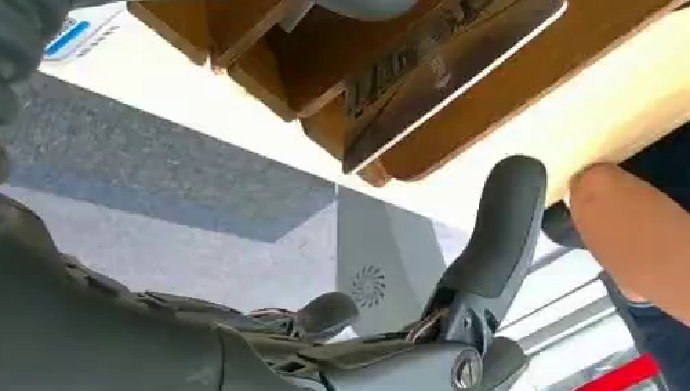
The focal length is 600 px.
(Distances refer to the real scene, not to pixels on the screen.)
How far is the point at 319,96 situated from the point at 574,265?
11.947 feet

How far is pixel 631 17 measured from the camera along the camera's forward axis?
0.133m

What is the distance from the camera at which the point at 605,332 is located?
3.696 m

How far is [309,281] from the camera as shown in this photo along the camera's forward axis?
9.092 feet

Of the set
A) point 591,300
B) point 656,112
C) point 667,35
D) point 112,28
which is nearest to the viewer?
point 112,28

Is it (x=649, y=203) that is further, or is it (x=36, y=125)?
(x=36, y=125)

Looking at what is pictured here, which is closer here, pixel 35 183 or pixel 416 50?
pixel 416 50

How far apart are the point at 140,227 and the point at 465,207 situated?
63.21 inches

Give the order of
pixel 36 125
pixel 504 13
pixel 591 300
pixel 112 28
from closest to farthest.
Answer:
pixel 504 13 → pixel 112 28 → pixel 36 125 → pixel 591 300

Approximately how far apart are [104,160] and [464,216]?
1.283 meters

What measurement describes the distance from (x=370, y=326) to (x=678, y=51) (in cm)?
105.8

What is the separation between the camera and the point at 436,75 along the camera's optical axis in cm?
11.9

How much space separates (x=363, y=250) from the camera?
4.600 feet

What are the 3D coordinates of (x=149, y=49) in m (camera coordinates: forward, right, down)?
(0.282, -0.088, -0.068)

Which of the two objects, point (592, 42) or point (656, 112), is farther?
point (656, 112)

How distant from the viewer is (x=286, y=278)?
266.6 centimetres

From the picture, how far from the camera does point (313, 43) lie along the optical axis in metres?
0.158

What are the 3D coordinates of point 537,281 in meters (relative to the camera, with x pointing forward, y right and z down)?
(3.522, 1.160, 0.515)

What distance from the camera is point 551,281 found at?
11.664 feet

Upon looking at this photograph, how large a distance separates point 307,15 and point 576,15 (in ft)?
0.234

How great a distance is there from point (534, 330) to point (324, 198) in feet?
7.581

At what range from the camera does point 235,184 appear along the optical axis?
6.144ft

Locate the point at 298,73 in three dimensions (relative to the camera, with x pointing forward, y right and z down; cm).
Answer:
(15.9, -1.2, -3.2)
